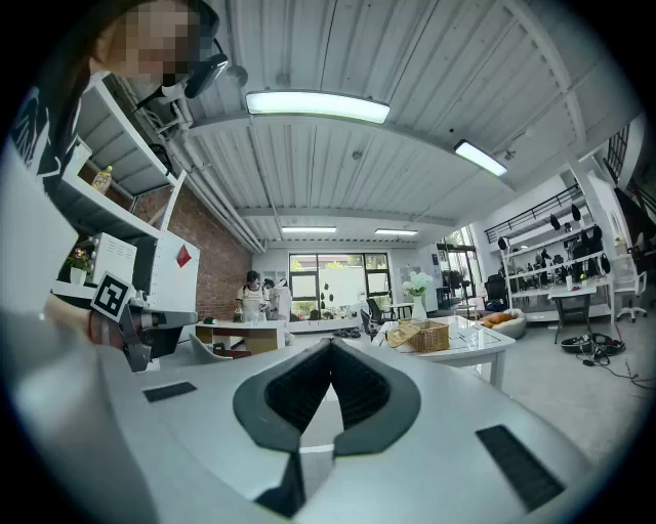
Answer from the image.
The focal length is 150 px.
Estimate the real-world distance between the spot at (x=402, y=208) and the wicker basket located at (x=429, y=335). Answer in meters.
roughly 3.42 meters
Can you tell how far the spot at (x=414, y=165) is from the camera (meters)?
roughly 2.04 meters
Is the spot at (x=284, y=248) set back farther from the camera than the wicker basket located at (x=429, y=335)?
yes
What's the camera-distance offset of the spot at (x=330, y=261) beyond the spot at (x=402, y=208) (meters)?
roughly 1.82 meters
Can you see whether the spot at (x=473, y=254) or the spot at (x=246, y=226) is farther from the camera?
the spot at (x=473, y=254)
does the camera sit more than 3 meters from the spot at (x=435, y=247)
yes
Tell me the distance between the spot at (x=435, y=247) and the spot at (x=473, y=254). Answer in meters.
roughly 2.32 meters
